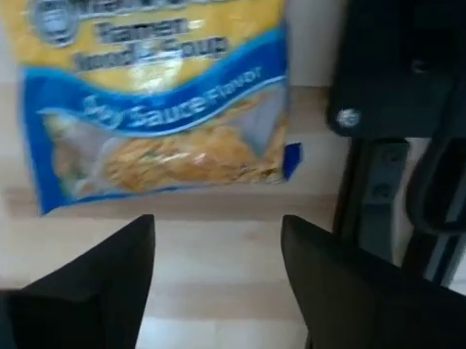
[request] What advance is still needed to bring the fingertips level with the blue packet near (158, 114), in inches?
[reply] About 1.7 in, forward only.
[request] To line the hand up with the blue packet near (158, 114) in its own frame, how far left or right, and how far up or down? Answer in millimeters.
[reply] Go 24 mm to the left and 31 mm up.
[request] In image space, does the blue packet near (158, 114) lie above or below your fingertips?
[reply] The blue packet near (158, 114) appears above the fingertips in the image.
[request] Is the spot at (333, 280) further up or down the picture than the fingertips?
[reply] The spot at (333, 280) is further down in the picture.
